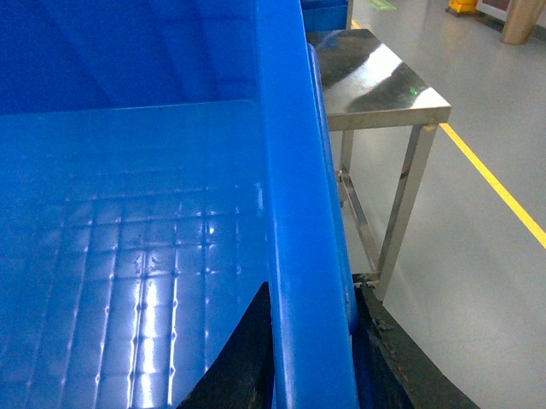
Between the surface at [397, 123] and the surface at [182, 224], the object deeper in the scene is the surface at [397, 123].
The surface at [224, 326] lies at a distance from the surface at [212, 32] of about 209 millimeters.
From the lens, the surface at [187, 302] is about 225 millimeters away.
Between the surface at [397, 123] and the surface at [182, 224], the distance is 648 millimeters.
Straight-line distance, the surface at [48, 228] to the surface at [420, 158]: 787 millimeters.
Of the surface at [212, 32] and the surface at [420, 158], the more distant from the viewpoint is the surface at [420, 158].
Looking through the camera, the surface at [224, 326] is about 220 millimeters away.
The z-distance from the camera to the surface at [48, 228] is 244 millimeters.
